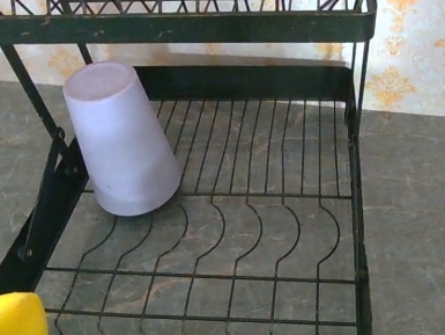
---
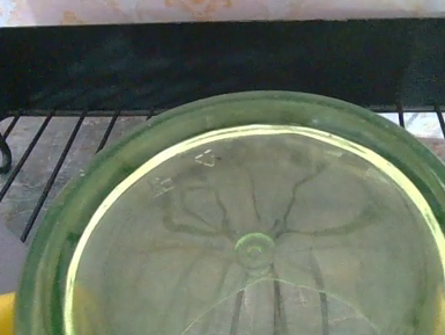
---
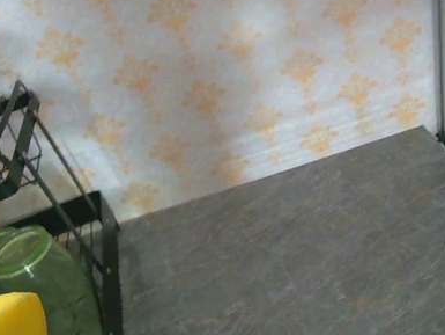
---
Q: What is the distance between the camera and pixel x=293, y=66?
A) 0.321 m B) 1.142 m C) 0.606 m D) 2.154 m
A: C
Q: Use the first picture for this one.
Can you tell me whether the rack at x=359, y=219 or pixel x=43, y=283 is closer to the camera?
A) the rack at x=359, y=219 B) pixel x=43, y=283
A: A
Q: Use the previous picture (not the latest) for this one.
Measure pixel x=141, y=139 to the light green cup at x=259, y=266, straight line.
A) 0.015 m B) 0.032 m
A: B
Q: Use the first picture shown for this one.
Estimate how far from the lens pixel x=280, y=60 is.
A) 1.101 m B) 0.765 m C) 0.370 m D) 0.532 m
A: D
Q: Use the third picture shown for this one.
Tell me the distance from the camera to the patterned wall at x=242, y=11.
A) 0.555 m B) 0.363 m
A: A
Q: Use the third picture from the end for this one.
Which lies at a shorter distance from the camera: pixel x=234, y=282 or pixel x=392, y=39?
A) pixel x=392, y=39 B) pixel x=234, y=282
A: B
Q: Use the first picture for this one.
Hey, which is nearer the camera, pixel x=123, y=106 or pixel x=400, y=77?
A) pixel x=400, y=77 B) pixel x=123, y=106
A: B
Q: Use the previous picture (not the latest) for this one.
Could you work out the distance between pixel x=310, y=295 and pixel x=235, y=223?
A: 0.018 m.
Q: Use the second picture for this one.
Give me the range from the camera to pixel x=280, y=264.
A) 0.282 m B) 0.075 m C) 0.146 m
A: B
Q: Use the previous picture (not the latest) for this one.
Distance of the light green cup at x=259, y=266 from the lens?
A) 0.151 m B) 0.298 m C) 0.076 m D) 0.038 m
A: C
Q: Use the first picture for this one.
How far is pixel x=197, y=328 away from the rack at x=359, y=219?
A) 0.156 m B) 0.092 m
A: A
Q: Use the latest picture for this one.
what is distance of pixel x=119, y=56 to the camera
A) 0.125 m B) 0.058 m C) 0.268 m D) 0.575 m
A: D
